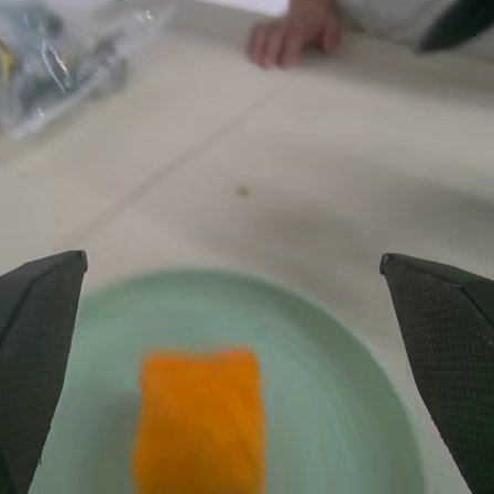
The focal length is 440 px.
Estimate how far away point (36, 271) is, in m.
0.082
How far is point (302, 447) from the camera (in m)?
0.197
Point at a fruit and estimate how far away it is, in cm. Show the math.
Location: (200, 417)
Edges: (140, 421), (265, 421)
Size in the image = 265 - 140 = 125 px
True size: about 4.8 cm
Distance from the camera = focal length * true size / size in the image = 440 * 4.8 / 125 = 16.9 cm
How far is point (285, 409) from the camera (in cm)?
20.9
